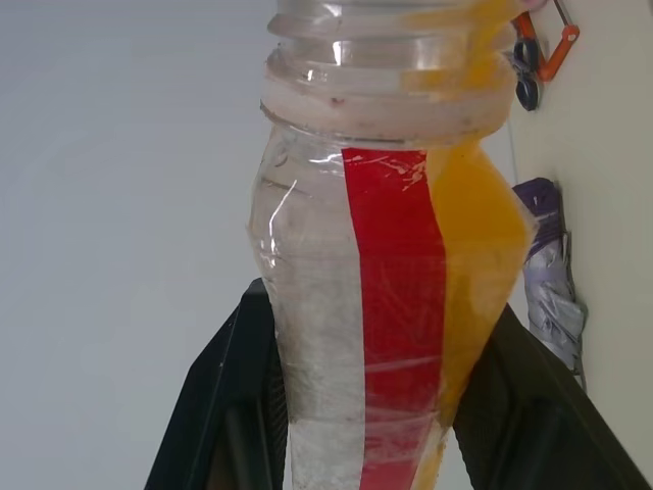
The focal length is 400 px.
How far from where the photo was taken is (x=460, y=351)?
0.213 ft

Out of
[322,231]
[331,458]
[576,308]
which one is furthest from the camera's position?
[576,308]

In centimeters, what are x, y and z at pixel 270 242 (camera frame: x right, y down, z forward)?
(-0.8, -0.1, 6.1)

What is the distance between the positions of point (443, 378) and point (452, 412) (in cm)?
1.3

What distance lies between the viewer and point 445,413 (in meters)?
0.07

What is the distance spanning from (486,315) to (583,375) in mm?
427

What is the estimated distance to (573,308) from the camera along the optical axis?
1.295 feet

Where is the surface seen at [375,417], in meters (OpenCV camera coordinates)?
(0.009, 0.031, 0.074)

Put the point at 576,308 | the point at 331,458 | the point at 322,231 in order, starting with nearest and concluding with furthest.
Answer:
the point at 322,231, the point at 331,458, the point at 576,308

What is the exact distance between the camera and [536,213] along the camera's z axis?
42.6 centimetres

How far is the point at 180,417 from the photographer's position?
0.198 feet

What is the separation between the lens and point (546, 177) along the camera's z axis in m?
0.47

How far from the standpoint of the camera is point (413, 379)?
6.7 cm

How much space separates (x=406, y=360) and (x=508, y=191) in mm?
32

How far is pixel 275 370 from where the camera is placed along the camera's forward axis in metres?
0.07

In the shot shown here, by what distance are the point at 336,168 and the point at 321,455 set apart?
0.199ft

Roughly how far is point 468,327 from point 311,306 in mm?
25

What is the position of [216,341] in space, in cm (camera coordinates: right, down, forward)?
(-1.9, 1.6, 6.9)

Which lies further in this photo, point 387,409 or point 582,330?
point 582,330

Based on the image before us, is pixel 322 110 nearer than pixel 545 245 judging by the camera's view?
Yes

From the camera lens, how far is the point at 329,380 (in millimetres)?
70

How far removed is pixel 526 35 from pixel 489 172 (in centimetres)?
51.1
